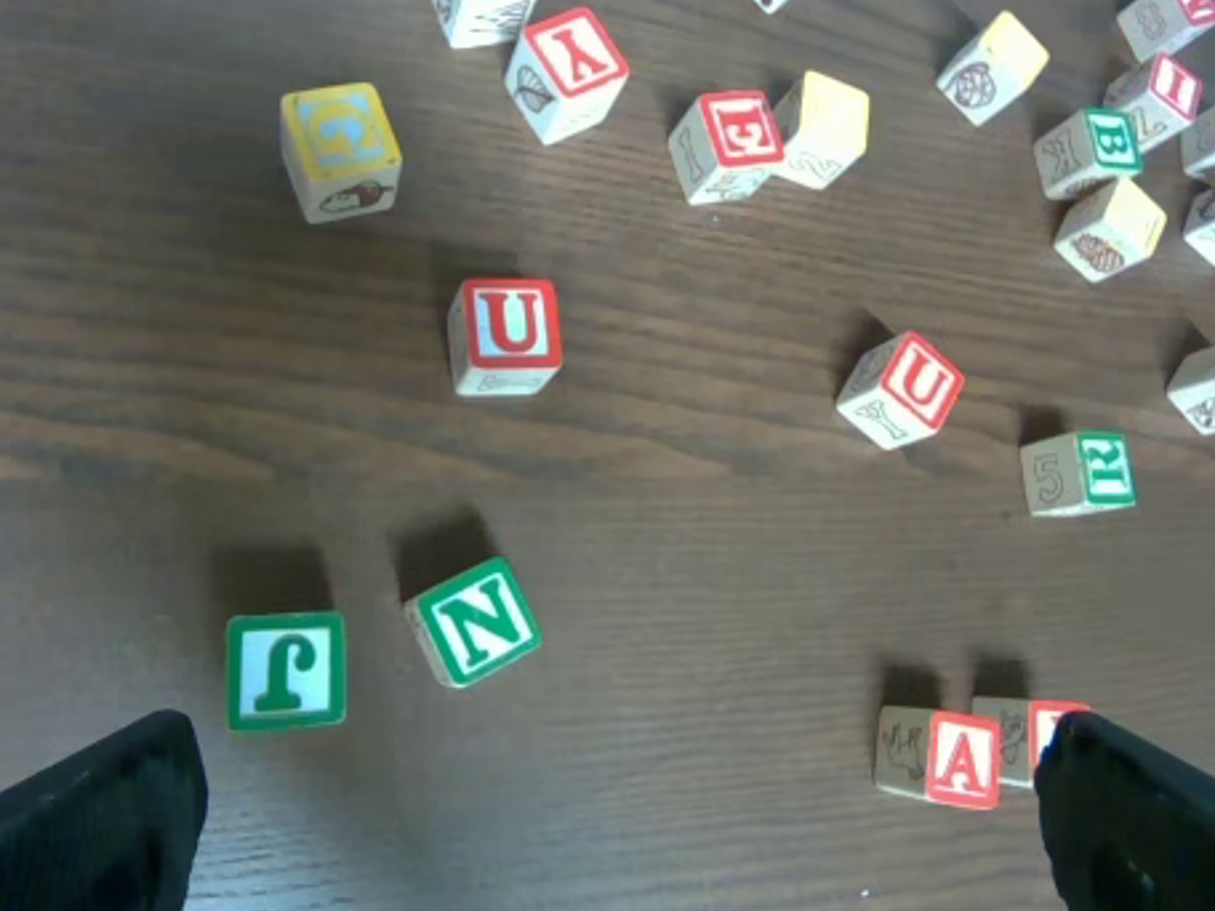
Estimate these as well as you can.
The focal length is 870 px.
Grasp planning: width of the cube located at <337, 134>?
[A] 35 millimeters [B] 16 millimeters [C] 74 millimeters [D] 159 millimeters
[A]

Depth of the cube located at <337, 134> from the viewer?
[A] 411 millimeters [B] 176 millimeters [C] 269 millimeters
[C]

the depth at the red-edged block located at <965, 736>?
[A] 300 millimeters [B] 162 millimeters [C] 557 millimeters
[A]

